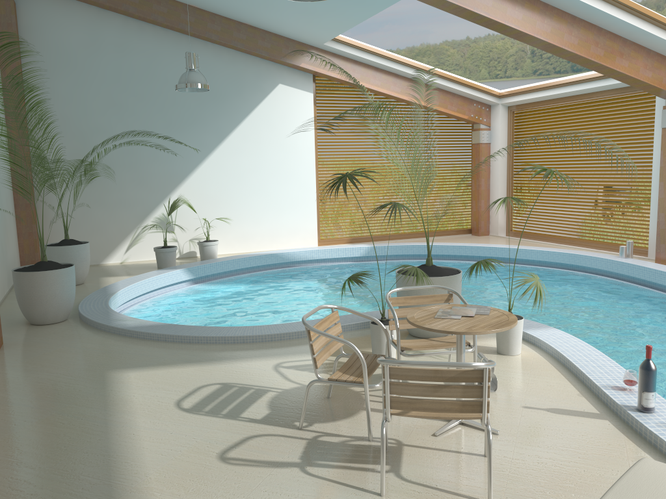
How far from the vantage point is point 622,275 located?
949 centimetres

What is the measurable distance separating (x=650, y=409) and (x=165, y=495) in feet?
9.87

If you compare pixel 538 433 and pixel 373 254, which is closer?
pixel 538 433

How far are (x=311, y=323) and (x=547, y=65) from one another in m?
14.7

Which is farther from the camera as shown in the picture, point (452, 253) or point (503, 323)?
point (452, 253)

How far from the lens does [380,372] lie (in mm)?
4801

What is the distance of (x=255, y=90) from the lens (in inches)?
458

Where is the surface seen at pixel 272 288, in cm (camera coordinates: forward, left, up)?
(963, 100, -65)

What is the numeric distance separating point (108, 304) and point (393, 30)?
583 inches

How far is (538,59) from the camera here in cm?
1757

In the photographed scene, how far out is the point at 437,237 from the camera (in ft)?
44.9

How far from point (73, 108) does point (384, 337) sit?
813 cm

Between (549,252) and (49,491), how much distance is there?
373 inches

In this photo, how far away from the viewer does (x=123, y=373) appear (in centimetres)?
495

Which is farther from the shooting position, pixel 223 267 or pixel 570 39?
pixel 223 267

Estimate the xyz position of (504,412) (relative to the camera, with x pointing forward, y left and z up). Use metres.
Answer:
(3.96, -1.18, -1.12)

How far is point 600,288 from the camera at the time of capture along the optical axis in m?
8.92

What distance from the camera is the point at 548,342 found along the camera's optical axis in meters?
5.22

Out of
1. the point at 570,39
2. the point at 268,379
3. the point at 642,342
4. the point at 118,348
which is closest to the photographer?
the point at 268,379

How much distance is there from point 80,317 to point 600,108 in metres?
9.90

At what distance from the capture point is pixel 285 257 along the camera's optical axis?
451 inches

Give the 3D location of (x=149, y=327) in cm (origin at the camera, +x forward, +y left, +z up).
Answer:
(611, 195, -82)

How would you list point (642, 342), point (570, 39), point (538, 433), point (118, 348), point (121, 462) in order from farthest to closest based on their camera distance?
1. point (570, 39)
2. point (642, 342)
3. point (118, 348)
4. point (538, 433)
5. point (121, 462)
